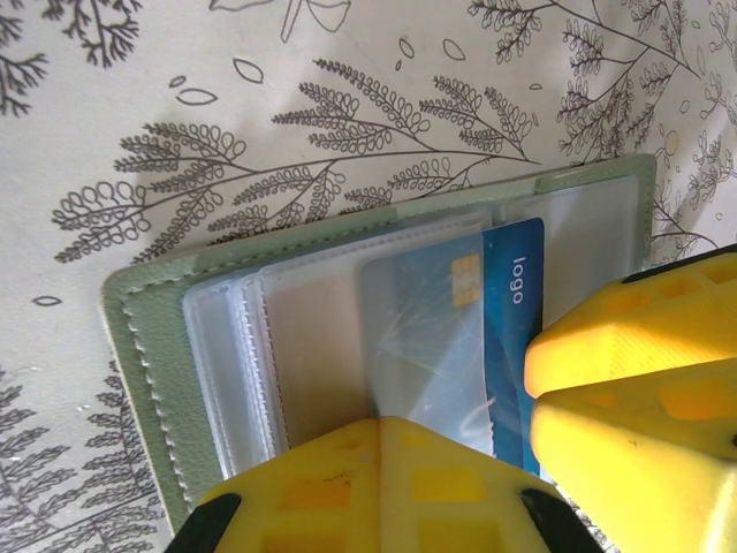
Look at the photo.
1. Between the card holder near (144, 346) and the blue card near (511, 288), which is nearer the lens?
the card holder
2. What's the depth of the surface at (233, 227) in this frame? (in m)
about 0.081 meters
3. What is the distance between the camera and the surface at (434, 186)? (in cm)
about 10.4 centimeters
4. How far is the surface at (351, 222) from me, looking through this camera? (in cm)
about 9.4 centimeters
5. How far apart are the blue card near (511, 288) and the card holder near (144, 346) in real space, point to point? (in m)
about 0.084 meters
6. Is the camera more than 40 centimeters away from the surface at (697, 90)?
nope
